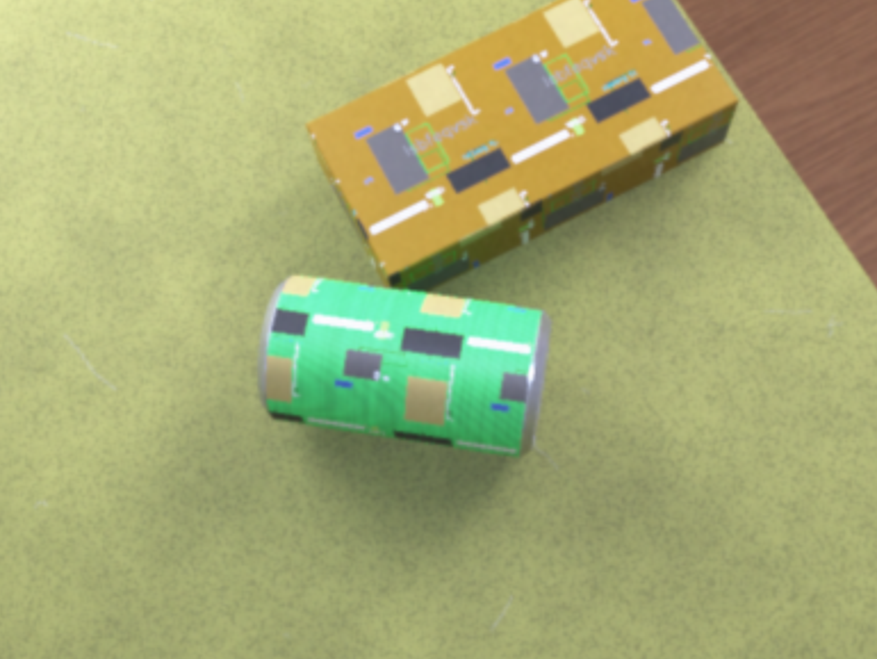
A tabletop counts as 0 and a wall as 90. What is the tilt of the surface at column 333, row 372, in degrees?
30
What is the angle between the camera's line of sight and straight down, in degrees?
19
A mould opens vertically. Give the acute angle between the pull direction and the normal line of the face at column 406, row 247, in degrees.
0
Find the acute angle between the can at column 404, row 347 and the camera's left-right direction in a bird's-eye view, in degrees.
10
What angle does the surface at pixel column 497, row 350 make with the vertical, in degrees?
84
